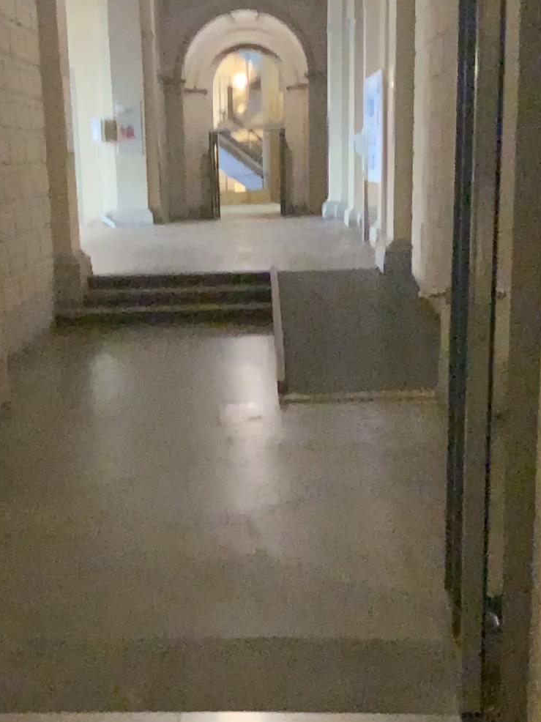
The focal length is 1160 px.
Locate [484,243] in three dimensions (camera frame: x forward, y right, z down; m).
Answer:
(3.12, 0.56, -0.30)

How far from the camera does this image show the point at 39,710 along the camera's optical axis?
310cm

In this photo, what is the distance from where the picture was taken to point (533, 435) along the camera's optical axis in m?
2.81

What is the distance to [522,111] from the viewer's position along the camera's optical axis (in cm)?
273

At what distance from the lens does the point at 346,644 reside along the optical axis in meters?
3.53

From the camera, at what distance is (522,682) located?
113 inches

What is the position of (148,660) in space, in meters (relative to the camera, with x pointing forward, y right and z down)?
(3.41, -0.36, 0.89)

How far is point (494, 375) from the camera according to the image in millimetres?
2990

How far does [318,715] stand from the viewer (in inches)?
120

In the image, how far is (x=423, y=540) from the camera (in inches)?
179

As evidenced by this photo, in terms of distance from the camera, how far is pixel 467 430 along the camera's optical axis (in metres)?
3.32

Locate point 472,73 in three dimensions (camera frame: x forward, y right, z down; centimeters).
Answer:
(293, 49, -70)
